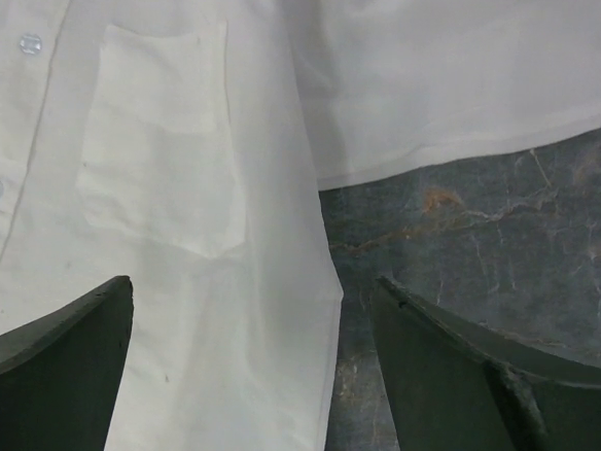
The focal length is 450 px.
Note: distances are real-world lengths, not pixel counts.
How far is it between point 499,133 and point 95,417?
0.230 meters

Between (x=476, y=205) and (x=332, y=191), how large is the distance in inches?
2.95

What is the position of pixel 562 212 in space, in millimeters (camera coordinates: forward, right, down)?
(241, 133, -6)

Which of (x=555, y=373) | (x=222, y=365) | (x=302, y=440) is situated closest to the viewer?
(x=555, y=373)

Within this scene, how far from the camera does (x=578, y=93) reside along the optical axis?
9.71 inches

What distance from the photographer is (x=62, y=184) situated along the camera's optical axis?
242 mm

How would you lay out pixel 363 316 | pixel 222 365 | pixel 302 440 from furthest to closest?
pixel 363 316 → pixel 222 365 → pixel 302 440

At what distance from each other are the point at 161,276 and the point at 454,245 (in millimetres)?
156

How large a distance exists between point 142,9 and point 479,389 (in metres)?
0.263

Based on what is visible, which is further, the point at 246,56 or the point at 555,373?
the point at 246,56

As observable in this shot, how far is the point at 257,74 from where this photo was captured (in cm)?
20.9

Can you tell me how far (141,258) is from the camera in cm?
23.8

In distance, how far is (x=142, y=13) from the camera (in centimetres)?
25.3

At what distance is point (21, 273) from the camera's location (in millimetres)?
239

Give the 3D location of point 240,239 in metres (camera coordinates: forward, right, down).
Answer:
(0.219, -0.030, 0.007)

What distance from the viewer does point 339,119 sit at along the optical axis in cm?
24.9

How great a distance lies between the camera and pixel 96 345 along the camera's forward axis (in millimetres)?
107

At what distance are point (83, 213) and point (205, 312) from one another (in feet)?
0.296

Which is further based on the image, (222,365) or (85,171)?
(85,171)

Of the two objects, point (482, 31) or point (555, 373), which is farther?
point (482, 31)

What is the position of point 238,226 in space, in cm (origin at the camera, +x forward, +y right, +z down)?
(22.0, -3.2, 0.0)

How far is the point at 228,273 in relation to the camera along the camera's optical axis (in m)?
0.222
